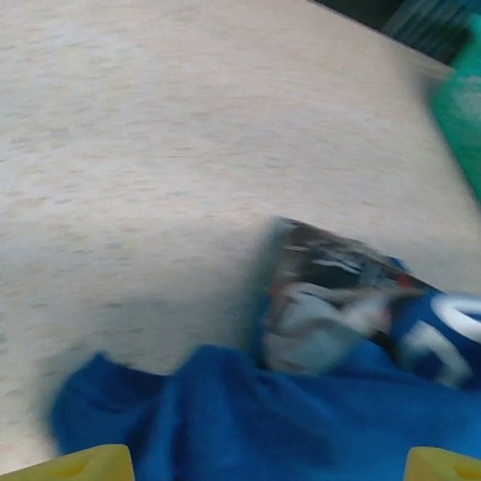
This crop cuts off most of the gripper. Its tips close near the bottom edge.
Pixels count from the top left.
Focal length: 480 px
From the hand camera, give the blue cloth seen at [268, 474]'s vertical offset from the gripper centerline. Reply in plain English.
Answer:
In the tool frame, the up-or-down offset from the tool line to the blue cloth seen at [268, 474] is 7.3 cm down.
